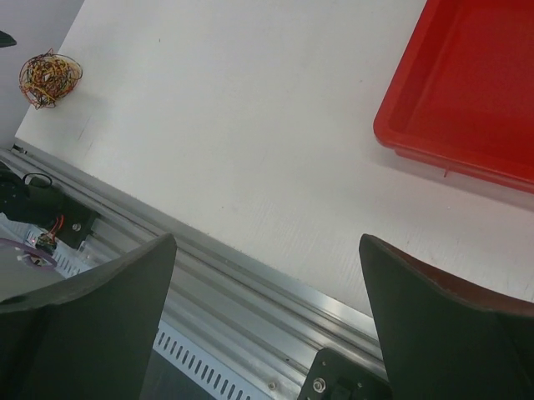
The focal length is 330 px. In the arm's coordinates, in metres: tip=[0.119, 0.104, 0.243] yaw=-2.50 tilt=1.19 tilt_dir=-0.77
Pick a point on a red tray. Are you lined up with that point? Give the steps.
Red tray: at (456, 110)
Where the gripper would land if lowered vertically: (347, 274)
Offset right in the image ≈ 0.132 m
Offset up in the image ≈ 0.172 m
Image right, in the arm's axes = (cos(yaw), sin(yaw)) = (cos(-2.50), sin(-2.50)) = (-0.801, -0.598)
Image up, in the arm's axes = (-sin(yaw), cos(yaw)) = (0.598, -0.801)
Move = offset right × image right + offset up × image up = 0.132 × (-0.801, -0.598) + 0.172 × (0.598, -0.801) = (-0.003, -0.217) m
New position = tip + move = (0.119, 0.104) + (-0.003, -0.217) = (0.116, -0.113) m
Length of the move = √((-0.003)² + (-0.217)²) = 0.217 m
Lined up (within 0.02 m)? 0.217 ≥ 0.02, so no
